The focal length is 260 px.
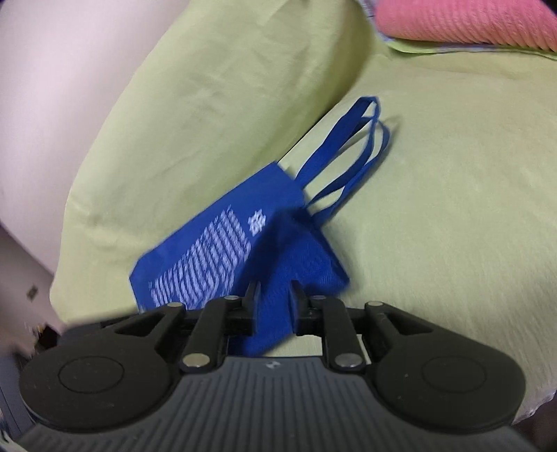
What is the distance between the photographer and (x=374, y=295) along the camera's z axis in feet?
0.667

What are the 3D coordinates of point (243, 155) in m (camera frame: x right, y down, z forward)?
(-0.070, -0.168, 0.601)

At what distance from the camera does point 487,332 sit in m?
0.114

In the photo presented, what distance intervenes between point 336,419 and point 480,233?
0.611ft

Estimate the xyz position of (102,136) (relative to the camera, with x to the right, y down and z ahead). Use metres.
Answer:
(-0.489, -0.257, 0.606)

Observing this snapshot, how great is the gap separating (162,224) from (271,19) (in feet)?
1.976

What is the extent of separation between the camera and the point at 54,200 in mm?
902

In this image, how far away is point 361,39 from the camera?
457 millimetres

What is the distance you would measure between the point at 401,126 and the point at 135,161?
2.049 ft

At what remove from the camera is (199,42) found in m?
0.452

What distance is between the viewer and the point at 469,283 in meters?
0.142

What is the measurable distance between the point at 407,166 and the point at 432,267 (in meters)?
0.134

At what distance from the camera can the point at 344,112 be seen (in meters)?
0.490

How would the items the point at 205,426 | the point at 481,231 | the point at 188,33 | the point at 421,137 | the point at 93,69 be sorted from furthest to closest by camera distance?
the point at 93,69 > the point at 188,33 > the point at 421,137 > the point at 481,231 > the point at 205,426

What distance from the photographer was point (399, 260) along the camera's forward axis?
0.205m

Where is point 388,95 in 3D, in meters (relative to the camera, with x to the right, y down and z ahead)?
(0.204, -0.232, 0.394)

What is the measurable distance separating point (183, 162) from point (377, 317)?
62.6 cm

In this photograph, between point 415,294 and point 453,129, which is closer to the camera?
point 415,294

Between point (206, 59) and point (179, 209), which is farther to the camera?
point (179, 209)

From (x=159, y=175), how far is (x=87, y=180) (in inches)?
11.26

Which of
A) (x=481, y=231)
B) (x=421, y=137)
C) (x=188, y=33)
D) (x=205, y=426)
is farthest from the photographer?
(x=188, y=33)

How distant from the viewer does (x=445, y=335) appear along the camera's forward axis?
5.9 centimetres

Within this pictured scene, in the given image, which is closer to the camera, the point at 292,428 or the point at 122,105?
the point at 292,428
